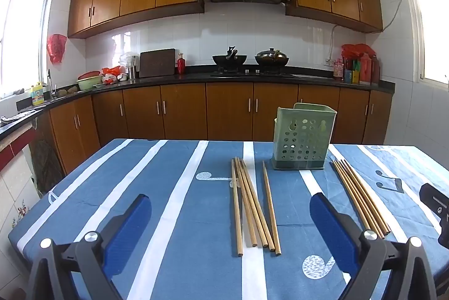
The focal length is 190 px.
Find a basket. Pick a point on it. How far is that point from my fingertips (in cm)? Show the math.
Where the fingertips would meet: at (231, 192), depth ≈ 13.1 cm
Basket: at (304, 127), depth ≈ 38.7 cm
Ahead = object depth - fingertip depth = 38.7 - 13.1 = 25.6 cm
Right of the fingertips ≈ 15.4 cm
Down from the fingertips ≈ -6.8 cm
Straight-line distance = √(ahead² + right² + down²) = √(25.6² + 15.4² + (-6.8)²) = 30.6 cm
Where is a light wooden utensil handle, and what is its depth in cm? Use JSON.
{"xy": [240, 178], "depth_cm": 39.3}
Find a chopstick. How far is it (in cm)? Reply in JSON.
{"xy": [266, 178], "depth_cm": 39.0}
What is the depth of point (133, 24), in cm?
170.8
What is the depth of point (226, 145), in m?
0.553
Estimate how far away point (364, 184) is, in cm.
35.2
